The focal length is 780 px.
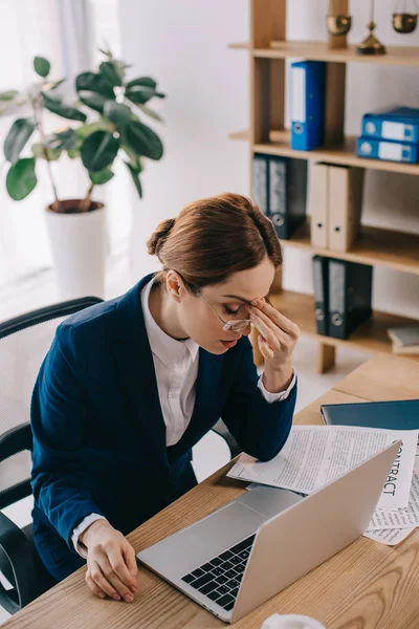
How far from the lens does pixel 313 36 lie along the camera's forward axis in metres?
3.22

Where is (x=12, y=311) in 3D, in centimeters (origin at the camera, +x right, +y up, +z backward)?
(-101, 1, -403)

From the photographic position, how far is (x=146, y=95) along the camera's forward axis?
3494 mm

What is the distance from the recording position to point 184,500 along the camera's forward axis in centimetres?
132

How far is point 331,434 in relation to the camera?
4.84 feet

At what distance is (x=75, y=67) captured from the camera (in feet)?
13.7

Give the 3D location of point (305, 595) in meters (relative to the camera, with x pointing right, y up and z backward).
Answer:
(0.14, -0.40, -1.11)

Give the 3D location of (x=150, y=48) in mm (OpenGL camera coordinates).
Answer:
(-283, 1270, -3754)

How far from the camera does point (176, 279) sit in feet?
4.45

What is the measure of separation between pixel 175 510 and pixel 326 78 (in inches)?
85.4

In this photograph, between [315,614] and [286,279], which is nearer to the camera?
[315,614]

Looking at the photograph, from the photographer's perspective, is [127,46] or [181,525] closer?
[181,525]

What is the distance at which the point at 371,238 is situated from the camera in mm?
3162

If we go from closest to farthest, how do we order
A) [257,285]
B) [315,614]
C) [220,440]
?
[315,614] → [257,285] → [220,440]

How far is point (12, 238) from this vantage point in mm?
4156

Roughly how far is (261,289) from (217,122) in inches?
96.0

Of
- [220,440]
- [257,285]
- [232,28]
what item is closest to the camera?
[257,285]

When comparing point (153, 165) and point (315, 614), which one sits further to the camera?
point (153, 165)

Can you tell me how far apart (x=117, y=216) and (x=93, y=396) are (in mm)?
3384

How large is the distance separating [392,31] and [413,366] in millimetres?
1763

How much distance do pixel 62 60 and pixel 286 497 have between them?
337 cm

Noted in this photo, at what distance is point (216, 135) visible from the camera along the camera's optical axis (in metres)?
3.66

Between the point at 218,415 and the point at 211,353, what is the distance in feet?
0.48
